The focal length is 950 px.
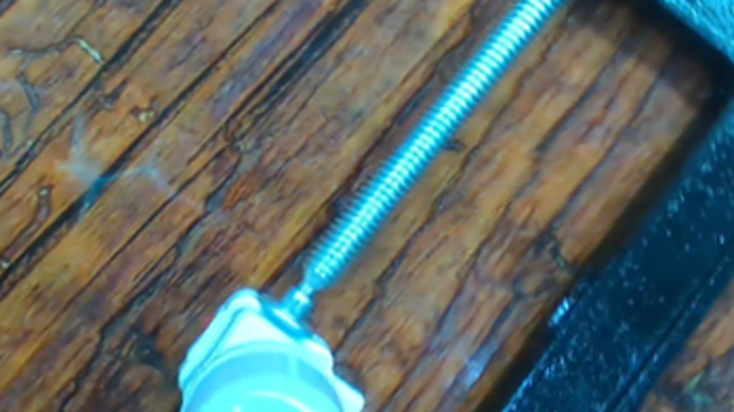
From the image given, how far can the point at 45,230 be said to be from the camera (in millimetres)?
350

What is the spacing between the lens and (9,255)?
34.8 cm

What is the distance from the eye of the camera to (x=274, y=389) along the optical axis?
0.848 feet

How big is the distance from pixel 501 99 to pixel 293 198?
89mm

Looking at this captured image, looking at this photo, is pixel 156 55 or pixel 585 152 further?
pixel 585 152

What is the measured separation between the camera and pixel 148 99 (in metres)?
0.354

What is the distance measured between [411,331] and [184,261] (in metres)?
0.092

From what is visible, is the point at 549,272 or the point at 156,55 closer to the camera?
the point at 156,55

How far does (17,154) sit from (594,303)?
0.732 feet

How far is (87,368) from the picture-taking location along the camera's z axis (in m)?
0.354

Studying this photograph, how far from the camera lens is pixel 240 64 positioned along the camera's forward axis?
0.358 meters

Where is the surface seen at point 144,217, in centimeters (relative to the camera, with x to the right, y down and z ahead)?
(-8.5, 0.4, 35.5)

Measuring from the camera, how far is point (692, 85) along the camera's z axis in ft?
1.252

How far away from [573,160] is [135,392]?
0.190 m

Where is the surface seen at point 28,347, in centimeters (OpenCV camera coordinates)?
(-12.7, 5.4, 35.0)

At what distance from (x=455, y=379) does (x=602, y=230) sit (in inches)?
3.20

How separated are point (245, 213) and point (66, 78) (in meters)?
0.084

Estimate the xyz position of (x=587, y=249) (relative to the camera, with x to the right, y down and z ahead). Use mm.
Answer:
(85, 17, 378)

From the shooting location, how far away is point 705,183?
1.215ft

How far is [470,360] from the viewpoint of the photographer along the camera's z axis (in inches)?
14.73
